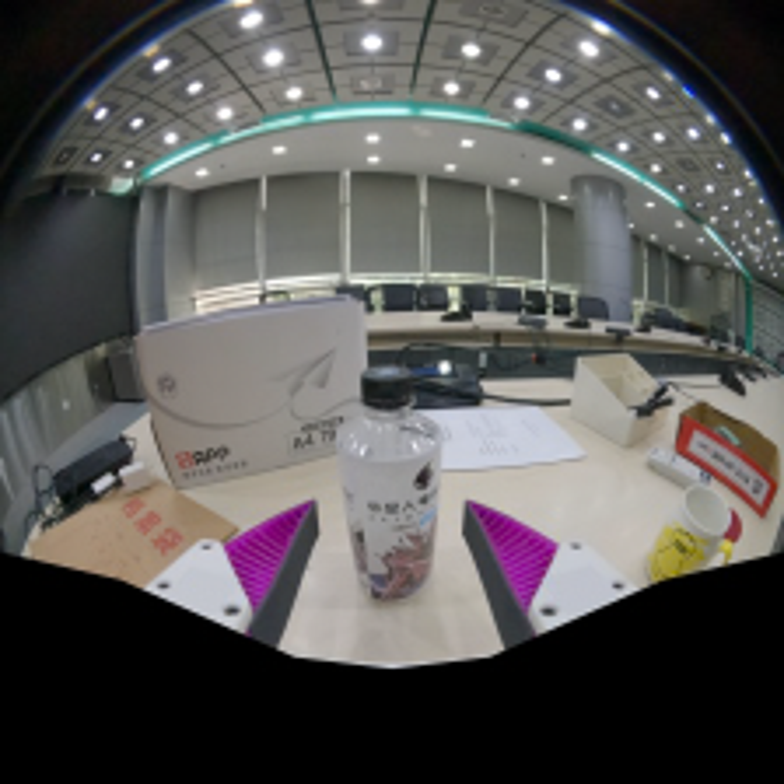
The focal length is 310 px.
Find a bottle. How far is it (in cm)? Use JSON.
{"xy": [386, 456], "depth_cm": 16.5}
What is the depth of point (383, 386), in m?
0.166
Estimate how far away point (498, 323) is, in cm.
190.5
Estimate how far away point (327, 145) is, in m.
2.945
